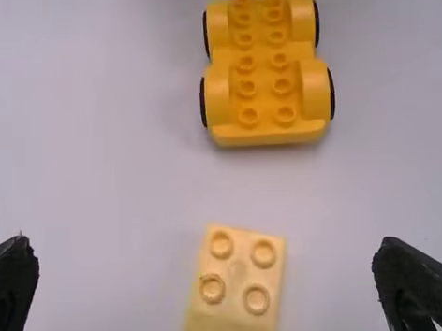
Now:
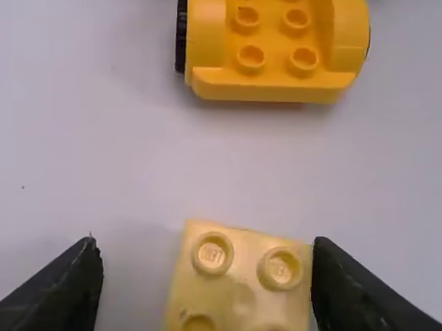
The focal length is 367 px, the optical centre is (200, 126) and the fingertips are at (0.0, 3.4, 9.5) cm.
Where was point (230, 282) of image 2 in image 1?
[232, 260]
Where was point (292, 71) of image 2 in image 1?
[278, 123]
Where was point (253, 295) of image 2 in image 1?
[245, 269]
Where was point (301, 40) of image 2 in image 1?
[286, 100]
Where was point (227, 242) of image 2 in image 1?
[229, 236]
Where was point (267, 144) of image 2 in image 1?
[271, 174]
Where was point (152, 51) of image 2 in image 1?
[188, 113]
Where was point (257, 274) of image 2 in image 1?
[248, 255]
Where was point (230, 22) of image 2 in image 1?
[235, 93]
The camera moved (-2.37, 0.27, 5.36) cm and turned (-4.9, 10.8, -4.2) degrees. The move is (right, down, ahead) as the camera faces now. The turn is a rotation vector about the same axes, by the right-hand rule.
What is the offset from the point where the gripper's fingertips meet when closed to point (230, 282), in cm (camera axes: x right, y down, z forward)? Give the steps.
Same point in image 1: (232, 260)
Lens distortion: small
With the camera's turn undone = (232, 260) rotated by (4.9, -10.8, 4.2) degrees = (154, 225)
Parallax in x = 154 - 230 = -76 px
Pixels from centre = 154 - 200 = -46 px
Depth = (focal length · move right - pixels from centre · move ahead) / parallax = (367 · (-2.37) - (-46) · 5.36) / (-76) = (-869.79 - (-246.56)) / (-76) = -623.23 / (-76) = 8.2 cm
Right of the camera = (x - centre x) · depth / focal length = (230 - 200) · 8.2 / 367 = 0.7 cm
Down from the camera = (y - centre y) · depth / focal length = (282 - 126) · 8.2 / 367 = 3.5 cm
Offset = (right, down, depth) - fingertips = (0.7, 3.5, 8.2) - (0.0, 3.4, 9.5) = (0.7, 0.1, -1.3) cm
If I closed now, would that point be between the fingertips? yes
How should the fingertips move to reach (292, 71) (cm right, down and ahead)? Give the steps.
Same point in image 1: (278, 123)
Lens distortion: small
With the camera's turn undone = (278, 123) rotated by (4.9, -10.8, 4.2) degrees = (209, 95)
Parallax in x = 209 - 292 = -83 px
Pixels from centre = 209 - 200 = 9 px
Depth = (focal length · move right - pixels from centre · move ahead) / parallax = (367 · (-2.37) - 9 · 5.36) / (-83) = (-869.79 - 48.24) / (-83) = -918.03 / (-83) = 11.1 cm
Right of the camera = (x - centre x) · depth / focal length = (292 - 200) · 11.1 / 367 = 2.8 cm
Down from the camera = (y - centre y) · depth / focal length = (71 - 126) · 11.1 / 367 = -1.7 cm
Offset = (right, down, depth) - fingertips = (2.8, -1.7, 11.1) - (0.0, 3.4, 9.5) = (2.8, -5.1, 1.6) cm
If I closed now, would that point be between the fingertips? no
